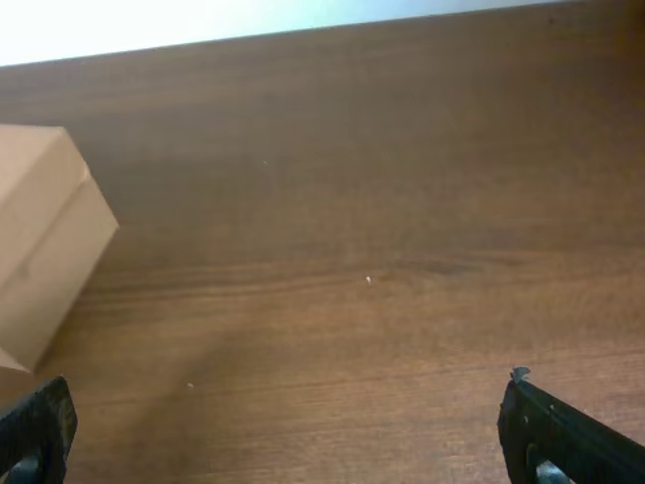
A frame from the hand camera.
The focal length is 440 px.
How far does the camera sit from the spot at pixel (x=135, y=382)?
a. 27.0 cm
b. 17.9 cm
a
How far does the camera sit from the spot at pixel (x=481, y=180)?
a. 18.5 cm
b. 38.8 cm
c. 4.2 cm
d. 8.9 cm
b
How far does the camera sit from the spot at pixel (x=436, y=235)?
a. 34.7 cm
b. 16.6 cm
a
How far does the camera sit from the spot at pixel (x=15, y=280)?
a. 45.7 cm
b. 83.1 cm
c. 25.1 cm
c
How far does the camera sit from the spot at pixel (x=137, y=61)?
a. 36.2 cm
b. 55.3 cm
b
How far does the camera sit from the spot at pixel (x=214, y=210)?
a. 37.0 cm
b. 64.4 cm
a
